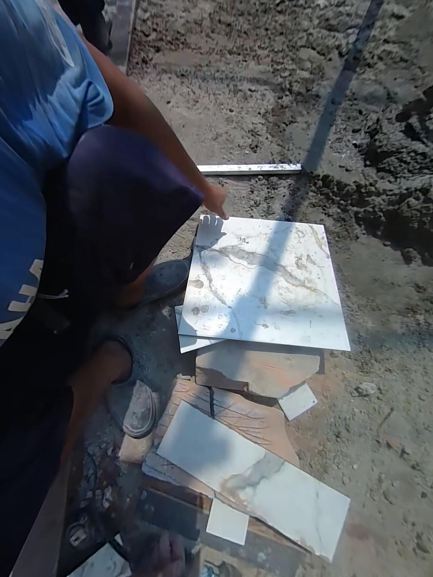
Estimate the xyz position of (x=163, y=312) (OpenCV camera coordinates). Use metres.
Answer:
(-0.160, 0.074, 0.615)

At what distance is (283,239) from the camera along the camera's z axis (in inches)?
24.53

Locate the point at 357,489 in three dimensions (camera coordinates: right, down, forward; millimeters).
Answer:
(353, 503, 507)

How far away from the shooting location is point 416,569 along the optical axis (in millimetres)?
458

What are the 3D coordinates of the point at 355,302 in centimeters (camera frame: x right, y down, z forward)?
(41.6, 4.2, 60.6)

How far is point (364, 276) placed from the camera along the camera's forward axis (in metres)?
0.62

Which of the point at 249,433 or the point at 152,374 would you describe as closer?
the point at 249,433

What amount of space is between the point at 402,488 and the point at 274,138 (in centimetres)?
110.5

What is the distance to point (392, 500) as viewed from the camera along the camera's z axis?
499 millimetres

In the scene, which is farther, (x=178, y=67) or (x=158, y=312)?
(x=178, y=67)

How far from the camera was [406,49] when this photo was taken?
34.46 inches

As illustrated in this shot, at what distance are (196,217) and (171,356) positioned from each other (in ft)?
1.47

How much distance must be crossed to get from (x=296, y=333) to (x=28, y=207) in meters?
0.50

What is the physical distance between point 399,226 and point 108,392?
36.88 inches

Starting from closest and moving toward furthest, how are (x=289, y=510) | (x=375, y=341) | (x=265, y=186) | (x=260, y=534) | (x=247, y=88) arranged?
(x=289, y=510), (x=260, y=534), (x=375, y=341), (x=265, y=186), (x=247, y=88)

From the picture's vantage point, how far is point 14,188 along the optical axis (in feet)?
0.55

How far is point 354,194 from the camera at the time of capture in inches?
25.44

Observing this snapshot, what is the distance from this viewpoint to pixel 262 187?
2.293ft

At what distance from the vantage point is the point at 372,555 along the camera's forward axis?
0.47 m

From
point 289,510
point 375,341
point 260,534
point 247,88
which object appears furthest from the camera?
point 247,88

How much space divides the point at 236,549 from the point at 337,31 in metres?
1.86

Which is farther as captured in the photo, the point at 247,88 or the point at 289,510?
the point at 247,88

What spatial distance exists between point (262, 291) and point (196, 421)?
34.8 cm
